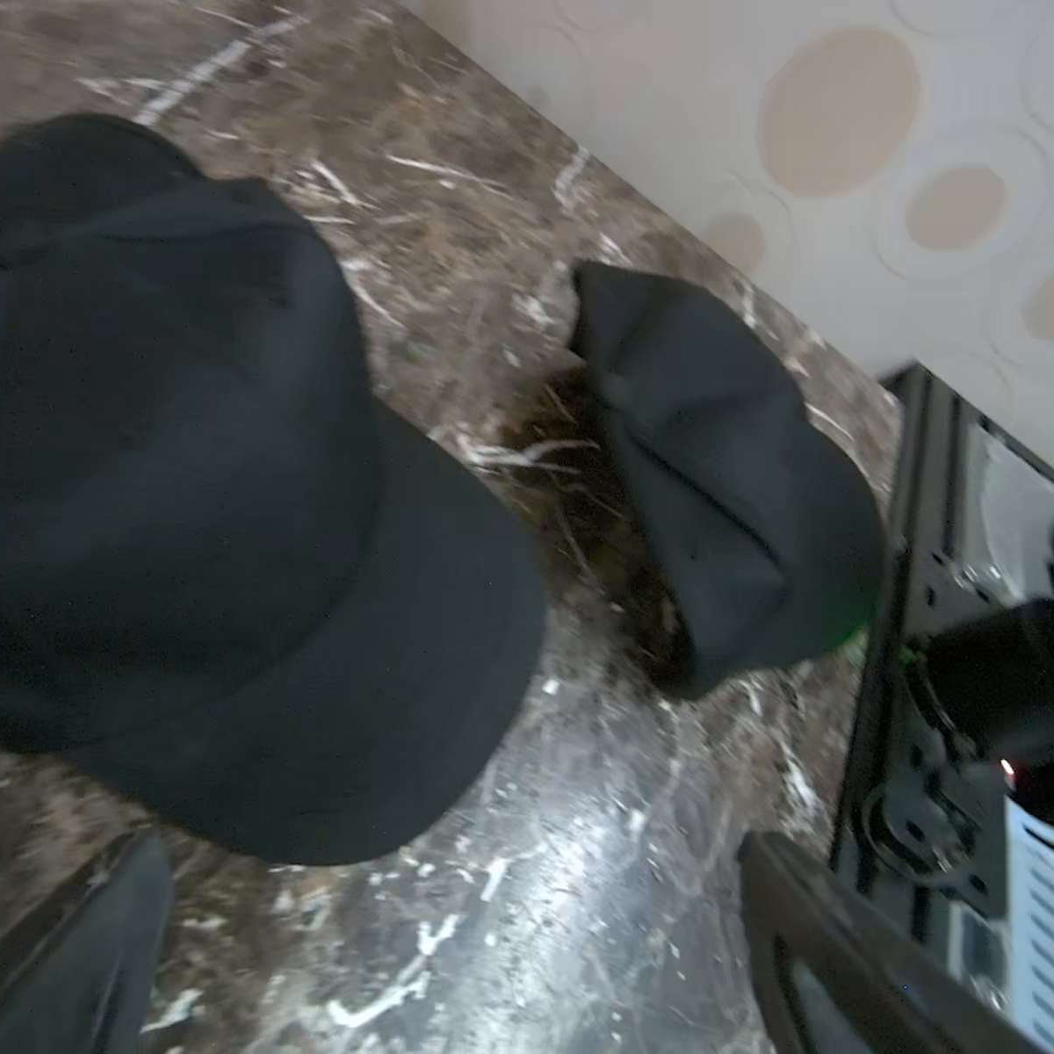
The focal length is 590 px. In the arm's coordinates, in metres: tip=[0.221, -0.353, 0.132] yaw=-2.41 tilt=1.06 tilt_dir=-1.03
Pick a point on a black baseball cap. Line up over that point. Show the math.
Black baseball cap: pixel (107, 502)
Where the gripper would land: (328, 888)
Gap right in the picture ≈ -0.075 m
Gap up in the picture ≈ 0.072 m
Picture right, in the arm's axes = (cos(yaw), sin(yaw)) = (cos(-2.41), sin(-2.41)) = (-0.744, -0.668)
Picture up, in the arm's axes = (-sin(yaw), cos(yaw)) = (0.668, -0.744)
Move = gap right · picture right + gap up · picture up = -0.075 · (-0.744, -0.668) + 0.072 · (0.668, -0.744) = (0.104, -0.003) m
Target = tip + move = (0.221, -0.353) + (0.104, -0.003) = (0.325, -0.356) m
Length of the move = √(0.104² + (-0.003)²) = 0.104 m
Already lined up (within 0.02 m)? 0.104 ≥ 0.02, so no
